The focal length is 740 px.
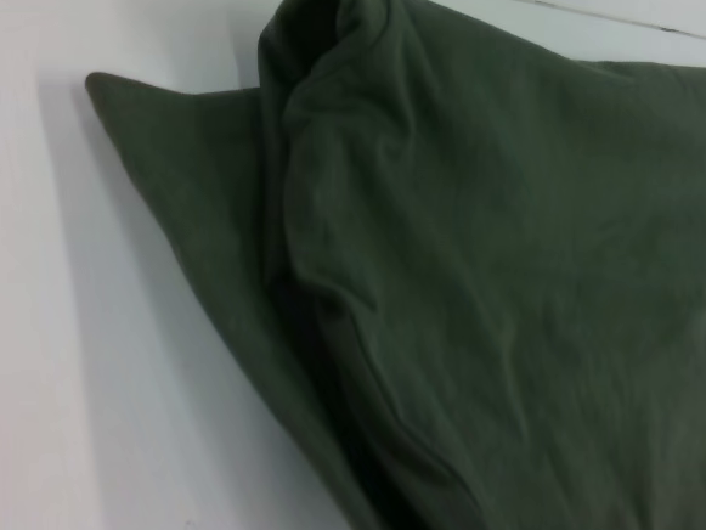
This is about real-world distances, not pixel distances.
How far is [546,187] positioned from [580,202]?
0.071 ft

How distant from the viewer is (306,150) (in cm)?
27.1

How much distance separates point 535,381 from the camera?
29.2 centimetres

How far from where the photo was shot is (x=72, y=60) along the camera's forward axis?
0.838ft

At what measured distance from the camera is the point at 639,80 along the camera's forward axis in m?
0.41

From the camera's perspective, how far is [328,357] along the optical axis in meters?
0.25

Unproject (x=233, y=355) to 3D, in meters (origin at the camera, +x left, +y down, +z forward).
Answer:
(0.038, 0.029, 0.234)

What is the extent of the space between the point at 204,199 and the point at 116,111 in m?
0.04

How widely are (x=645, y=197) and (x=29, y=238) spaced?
0.29m

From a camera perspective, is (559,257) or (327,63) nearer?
(327,63)

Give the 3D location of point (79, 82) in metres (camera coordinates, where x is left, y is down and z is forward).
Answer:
(0.093, -0.062, 0.253)

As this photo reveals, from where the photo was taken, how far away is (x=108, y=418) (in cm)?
21.3

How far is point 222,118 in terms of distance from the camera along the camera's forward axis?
10.74 inches

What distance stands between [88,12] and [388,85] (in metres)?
0.11

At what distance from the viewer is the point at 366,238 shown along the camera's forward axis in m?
0.27

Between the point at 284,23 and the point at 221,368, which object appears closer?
the point at 221,368

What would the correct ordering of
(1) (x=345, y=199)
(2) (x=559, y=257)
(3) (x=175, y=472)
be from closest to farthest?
(3) (x=175, y=472) → (1) (x=345, y=199) → (2) (x=559, y=257)

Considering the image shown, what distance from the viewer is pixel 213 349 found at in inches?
9.34

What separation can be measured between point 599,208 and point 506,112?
6.6 cm

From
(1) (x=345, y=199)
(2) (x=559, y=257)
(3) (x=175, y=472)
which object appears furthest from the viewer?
(2) (x=559, y=257)

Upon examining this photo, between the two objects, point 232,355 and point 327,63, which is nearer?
point 232,355

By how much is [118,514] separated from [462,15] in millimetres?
262

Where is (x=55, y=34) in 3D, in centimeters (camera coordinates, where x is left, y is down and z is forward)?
(10.2, -7.9, 25.6)
